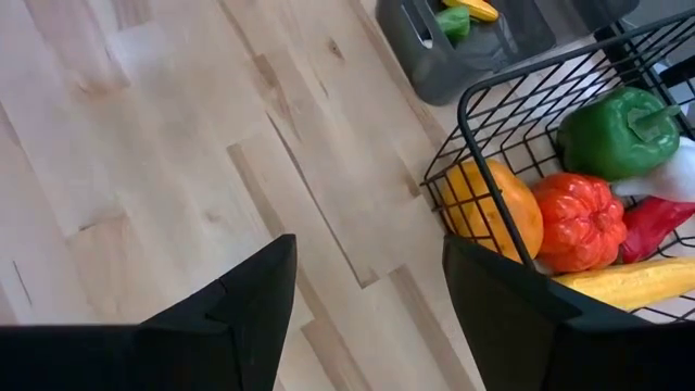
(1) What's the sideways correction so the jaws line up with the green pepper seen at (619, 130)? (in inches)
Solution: Approximately 8.1 in right.
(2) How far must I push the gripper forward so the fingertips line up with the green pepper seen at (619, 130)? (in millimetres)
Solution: 180 mm in the pointing direction.
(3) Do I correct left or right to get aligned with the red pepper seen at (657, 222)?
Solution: Right.
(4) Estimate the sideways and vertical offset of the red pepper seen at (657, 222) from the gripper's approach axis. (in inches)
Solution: It's 10.4 in right and 3.0 in down in the gripper's frame.
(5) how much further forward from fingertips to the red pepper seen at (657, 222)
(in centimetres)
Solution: 18.4 cm forward.
